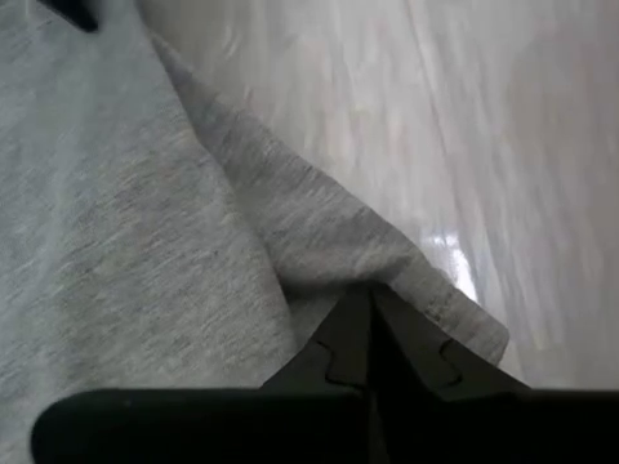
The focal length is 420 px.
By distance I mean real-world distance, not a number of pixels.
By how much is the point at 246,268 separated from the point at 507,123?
3.35 inches

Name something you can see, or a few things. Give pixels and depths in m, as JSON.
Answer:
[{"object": "grey cloth", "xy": [409, 273], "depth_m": 0.110}]

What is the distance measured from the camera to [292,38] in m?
0.133

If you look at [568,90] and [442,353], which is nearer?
[442,353]

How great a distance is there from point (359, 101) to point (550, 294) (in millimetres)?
76

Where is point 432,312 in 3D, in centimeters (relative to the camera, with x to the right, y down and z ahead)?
(3.2, 2.1, 10.6)

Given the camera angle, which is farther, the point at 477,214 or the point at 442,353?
the point at 477,214

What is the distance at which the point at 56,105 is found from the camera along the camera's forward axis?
14.4 centimetres

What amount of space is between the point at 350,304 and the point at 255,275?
0.037m

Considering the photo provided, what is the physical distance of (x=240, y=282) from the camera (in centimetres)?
11.9

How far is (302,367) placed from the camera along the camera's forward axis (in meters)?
0.064

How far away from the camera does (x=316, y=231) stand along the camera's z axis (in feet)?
0.393

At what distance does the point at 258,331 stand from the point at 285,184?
0.143ft

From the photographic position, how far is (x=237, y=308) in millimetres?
116

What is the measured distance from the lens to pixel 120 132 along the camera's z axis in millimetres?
135

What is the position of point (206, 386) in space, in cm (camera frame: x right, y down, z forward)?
(-2.7, 4.1, 11.3)

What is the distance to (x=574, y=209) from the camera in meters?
0.110
